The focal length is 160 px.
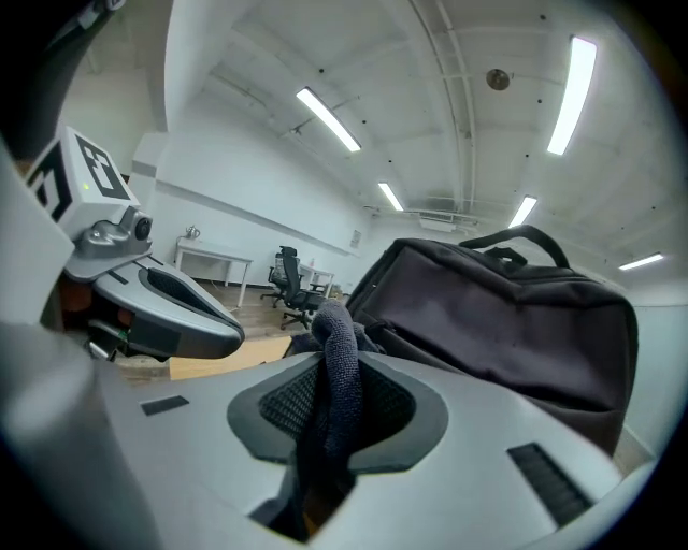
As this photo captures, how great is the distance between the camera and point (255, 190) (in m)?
2.608

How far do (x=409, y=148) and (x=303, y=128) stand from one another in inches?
77.83

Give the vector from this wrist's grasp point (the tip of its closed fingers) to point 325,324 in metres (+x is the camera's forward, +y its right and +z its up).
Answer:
(-0.006, -0.003, 0.020)

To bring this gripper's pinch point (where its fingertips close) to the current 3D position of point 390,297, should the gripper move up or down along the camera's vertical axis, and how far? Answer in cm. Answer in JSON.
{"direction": "up", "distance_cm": 3.2}

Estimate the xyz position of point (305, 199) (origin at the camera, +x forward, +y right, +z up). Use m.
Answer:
(3.418, -0.794, 1.646)

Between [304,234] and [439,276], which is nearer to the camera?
[439,276]

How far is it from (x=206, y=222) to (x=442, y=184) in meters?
4.731

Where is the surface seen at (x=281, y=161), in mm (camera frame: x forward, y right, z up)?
(2714, -1177, 2175)

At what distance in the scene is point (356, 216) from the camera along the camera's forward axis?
4785 mm

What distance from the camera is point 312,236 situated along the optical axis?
153.90 inches

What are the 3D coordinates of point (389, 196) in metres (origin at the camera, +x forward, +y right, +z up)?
(3.272, 1.054, 1.671)

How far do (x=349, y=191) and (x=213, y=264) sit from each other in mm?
3772

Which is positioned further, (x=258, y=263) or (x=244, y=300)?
(x=258, y=263)

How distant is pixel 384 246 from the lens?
5194 millimetres

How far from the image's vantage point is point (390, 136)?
2288 mm

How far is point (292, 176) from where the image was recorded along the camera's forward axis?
9.853 feet

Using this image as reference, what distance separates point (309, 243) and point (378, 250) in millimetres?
2460

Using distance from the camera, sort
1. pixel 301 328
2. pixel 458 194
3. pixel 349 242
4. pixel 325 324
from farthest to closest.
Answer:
pixel 349 242 → pixel 458 194 → pixel 301 328 → pixel 325 324

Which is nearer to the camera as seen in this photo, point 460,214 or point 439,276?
point 439,276

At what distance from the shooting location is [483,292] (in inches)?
5.00

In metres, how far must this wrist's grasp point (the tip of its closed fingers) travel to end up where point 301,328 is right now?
2.446

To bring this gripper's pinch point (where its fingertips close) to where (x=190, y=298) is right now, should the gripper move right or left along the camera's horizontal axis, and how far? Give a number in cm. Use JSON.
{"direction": "left", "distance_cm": 11.4}

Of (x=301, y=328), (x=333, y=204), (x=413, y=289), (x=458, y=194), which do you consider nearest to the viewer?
(x=413, y=289)

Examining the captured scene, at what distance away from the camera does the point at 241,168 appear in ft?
7.452

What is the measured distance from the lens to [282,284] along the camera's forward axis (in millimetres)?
2853

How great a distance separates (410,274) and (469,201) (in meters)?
4.519

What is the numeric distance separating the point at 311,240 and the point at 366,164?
85.64 inches
